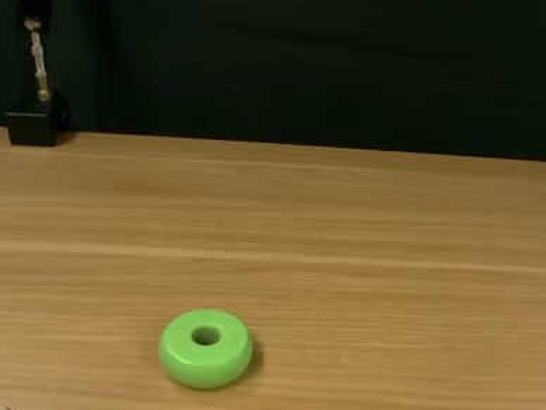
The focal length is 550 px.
**What is the distance between the camera and pixel x=171, y=321?
A: 195 mm
B: 319 mm**
B: 319 mm

**What's the distance to pixel x=150, y=239 from the camera position?
A: 268 mm
B: 431 mm**
B: 431 mm

**Which of pixel x=360, y=76 and pixel x=114, y=200 is at the greater distance from the camera?
A: pixel x=360, y=76
B: pixel x=114, y=200**
A: pixel x=360, y=76

**What's farther from the viewpoint: pixel x=377, y=18 or pixel x=280, y=286?
A: pixel x=280, y=286
B: pixel x=377, y=18**
B: pixel x=377, y=18

**camera to pixel x=270, y=107 distance pls
A: 5297 mm
B: 699 mm
C: 2697 mm
D: 1374 mm**
B: 699 mm

**Please compute the straight-line distance between pixel x=114, y=200 and pixel x=150, y=239.
A: 73 mm
B: 24 mm
C: 42 mm
D: 126 mm**
A: 73 mm

